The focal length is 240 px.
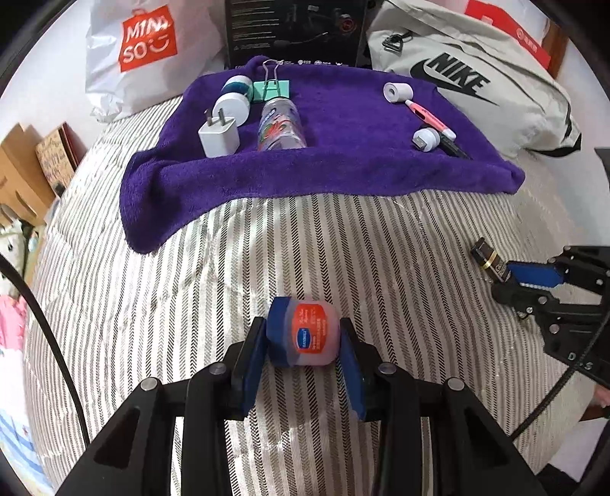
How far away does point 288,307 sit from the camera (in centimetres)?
11.4

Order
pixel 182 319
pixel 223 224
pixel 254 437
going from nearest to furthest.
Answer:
pixel 254 437 < pixel 182 319 < pixel 223 224

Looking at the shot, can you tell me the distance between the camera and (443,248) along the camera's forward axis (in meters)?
0.15

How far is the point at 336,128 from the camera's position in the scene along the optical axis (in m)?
0.20

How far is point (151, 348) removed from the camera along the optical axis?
0.379 ft

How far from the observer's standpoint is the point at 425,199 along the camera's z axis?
0.17 m

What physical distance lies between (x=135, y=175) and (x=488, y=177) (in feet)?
0.94

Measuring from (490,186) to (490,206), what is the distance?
0.02 meters

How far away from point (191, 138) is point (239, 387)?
199 mm

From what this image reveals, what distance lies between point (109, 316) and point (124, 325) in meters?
0.02

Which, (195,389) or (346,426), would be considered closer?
(195,389)

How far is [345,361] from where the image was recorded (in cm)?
9.6

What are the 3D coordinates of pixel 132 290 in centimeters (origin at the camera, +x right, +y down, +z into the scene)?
(-11.7, 1.7, 13.1)

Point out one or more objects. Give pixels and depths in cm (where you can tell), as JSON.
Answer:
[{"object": "purple towel", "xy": [343, 153], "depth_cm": 13.7}, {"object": "white Miniso bag", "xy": [141, 49]}, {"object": "clear bottle", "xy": [280, 125]}, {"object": "small Vaseline jar", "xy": [305, 331], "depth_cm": 10.7}, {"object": "black box", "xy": [293, 30]}, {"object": "white roll", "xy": [397, 91], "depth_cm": 22.3}]

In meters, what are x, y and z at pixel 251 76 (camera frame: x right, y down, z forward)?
(-0.062, -0.235, 0.217)

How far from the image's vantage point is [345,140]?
0.628ft

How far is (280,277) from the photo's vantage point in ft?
0.45

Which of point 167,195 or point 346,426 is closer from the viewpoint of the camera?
point 346,426
